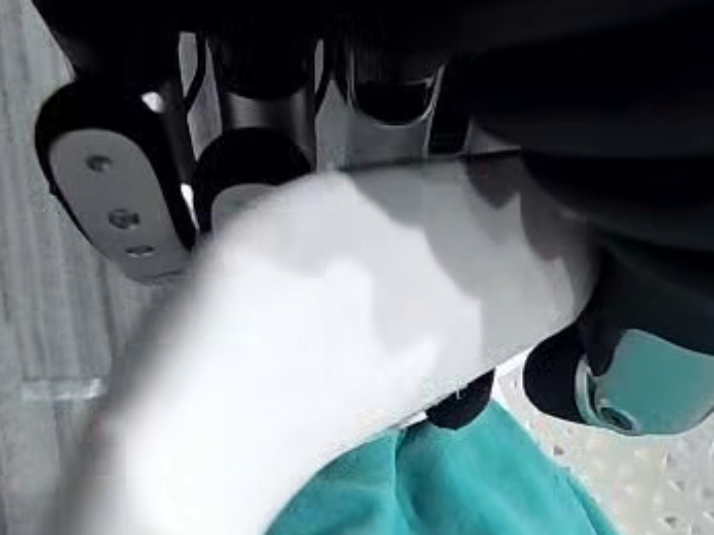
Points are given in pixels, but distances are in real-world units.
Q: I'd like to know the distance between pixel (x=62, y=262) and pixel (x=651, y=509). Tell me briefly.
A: Close to 64.7cm.
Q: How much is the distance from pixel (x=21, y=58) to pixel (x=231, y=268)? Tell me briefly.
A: About 80.1cm apart.
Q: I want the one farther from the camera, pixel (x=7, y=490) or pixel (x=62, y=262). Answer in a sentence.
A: Pixel (x=62, y=262) is further away.
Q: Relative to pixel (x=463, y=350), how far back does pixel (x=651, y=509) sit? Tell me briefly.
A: Roughly 16.6cm.
